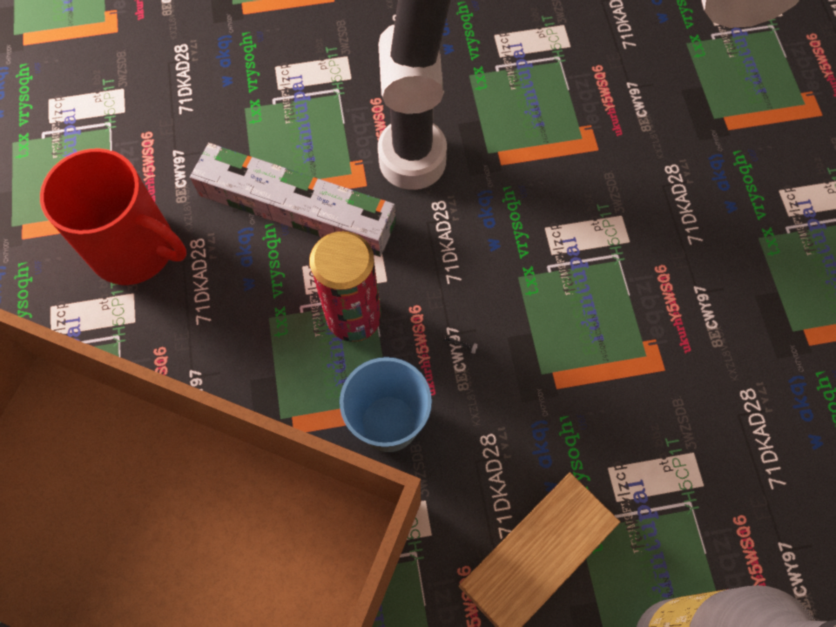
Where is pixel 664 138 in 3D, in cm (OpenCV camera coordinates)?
(26.2, -18.7, 87.0)

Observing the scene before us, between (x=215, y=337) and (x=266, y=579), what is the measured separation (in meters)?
0.23

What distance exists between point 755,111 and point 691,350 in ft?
0.96

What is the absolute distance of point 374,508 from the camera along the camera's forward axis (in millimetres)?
724

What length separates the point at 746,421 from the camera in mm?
755

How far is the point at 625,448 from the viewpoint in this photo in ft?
2.45

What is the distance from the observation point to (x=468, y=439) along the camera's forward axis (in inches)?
29.53

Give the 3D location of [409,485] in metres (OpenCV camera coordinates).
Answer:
(-0.006, 0.130, 0.615)

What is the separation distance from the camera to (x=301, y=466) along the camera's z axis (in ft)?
2.42

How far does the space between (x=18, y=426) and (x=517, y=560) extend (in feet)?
1.54

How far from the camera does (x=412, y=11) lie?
24.79 inches

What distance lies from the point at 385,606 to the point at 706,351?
38.1 cm

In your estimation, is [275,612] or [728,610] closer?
[728,610]

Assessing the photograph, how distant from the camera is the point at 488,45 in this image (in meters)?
0.92

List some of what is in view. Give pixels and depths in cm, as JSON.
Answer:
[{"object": "mug", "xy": [98, 201], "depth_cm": 80.6}, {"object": "block", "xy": [539, 554], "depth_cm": 68.3}]

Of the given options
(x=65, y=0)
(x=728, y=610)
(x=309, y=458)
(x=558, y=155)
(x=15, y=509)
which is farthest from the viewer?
(x=65, y=0)

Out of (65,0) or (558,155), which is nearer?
(558,155)

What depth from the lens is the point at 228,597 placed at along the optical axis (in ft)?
2.29
